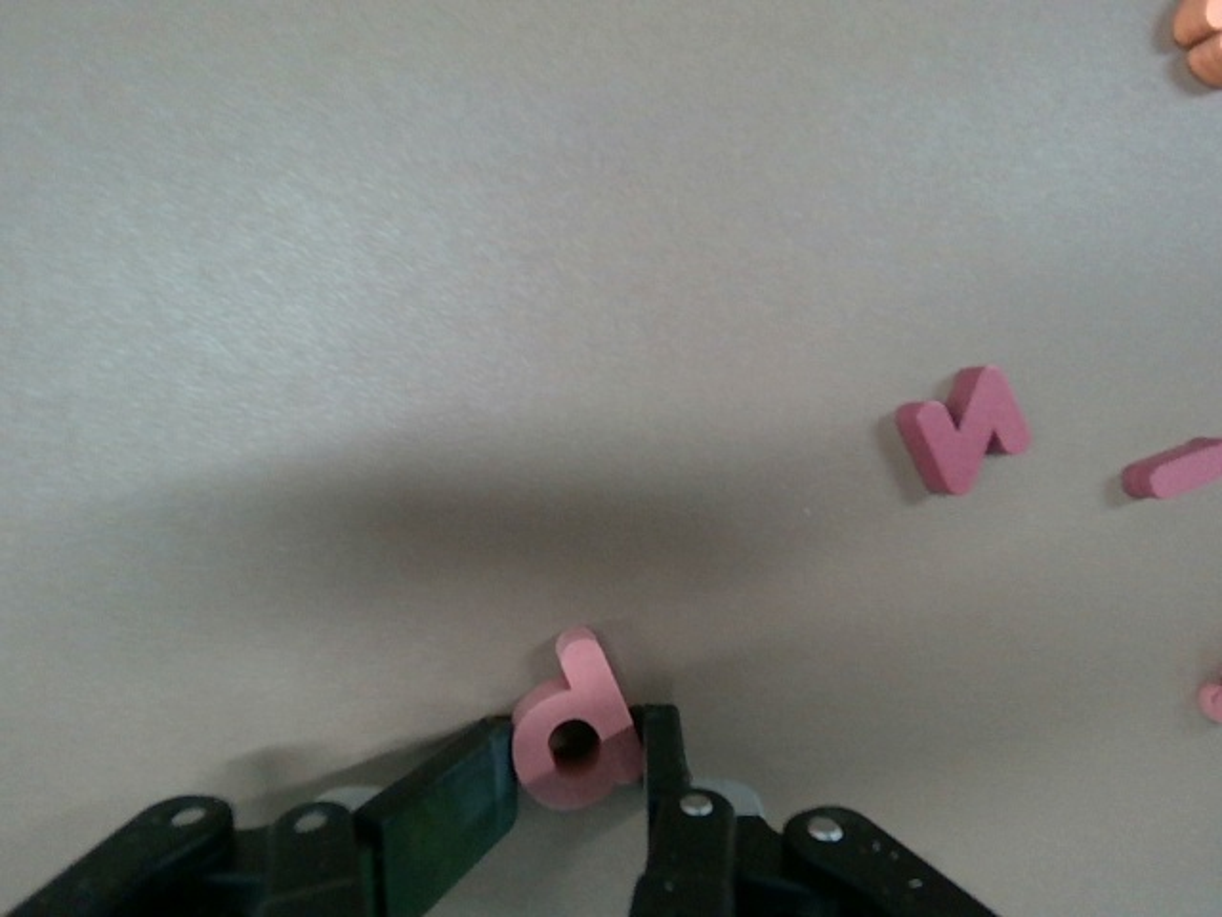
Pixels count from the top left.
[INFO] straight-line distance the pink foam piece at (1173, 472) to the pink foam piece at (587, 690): 5.9 inches
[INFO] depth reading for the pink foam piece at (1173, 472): 6.9 inches
